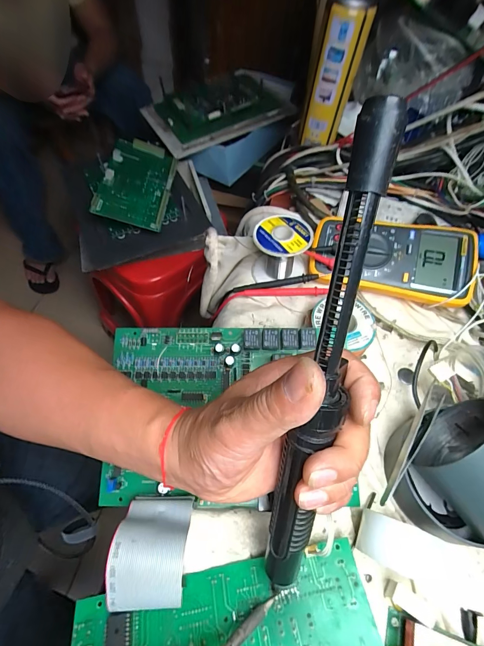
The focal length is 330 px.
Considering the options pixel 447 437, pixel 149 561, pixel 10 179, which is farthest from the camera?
pixel 10 179

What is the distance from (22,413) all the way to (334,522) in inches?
10.54

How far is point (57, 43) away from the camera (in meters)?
0.942

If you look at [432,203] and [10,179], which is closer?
[432,203]

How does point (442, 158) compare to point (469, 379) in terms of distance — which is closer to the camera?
point (469, 379)

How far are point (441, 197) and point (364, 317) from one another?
241mm

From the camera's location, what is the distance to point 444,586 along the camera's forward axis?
266 mm

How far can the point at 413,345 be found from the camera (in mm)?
370

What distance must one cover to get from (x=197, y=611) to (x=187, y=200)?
2.035ft

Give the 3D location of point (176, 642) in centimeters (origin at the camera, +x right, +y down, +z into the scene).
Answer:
(-4.7, 22.9, 23.6)

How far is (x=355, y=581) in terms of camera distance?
0.807 feet

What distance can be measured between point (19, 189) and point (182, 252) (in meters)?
0.695

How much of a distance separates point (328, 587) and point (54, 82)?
3.378 ft

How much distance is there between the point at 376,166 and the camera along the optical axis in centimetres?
13.3

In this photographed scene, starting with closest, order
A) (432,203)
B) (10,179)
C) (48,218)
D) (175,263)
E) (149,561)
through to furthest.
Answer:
(149,561) → (432,203) → (175,263) → (10,179) → (48,218)

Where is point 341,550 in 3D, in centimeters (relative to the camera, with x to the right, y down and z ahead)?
(7.9, 18.0, 25.9)

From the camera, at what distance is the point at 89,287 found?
1203mm

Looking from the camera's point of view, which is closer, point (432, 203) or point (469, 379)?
point (469, 379)

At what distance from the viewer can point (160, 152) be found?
64.4 cm

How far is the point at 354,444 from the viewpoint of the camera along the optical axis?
17.7 centimetres

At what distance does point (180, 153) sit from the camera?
68.7 centimetres

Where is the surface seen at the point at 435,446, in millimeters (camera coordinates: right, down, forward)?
(176, 112, 298)

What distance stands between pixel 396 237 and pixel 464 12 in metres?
0.362
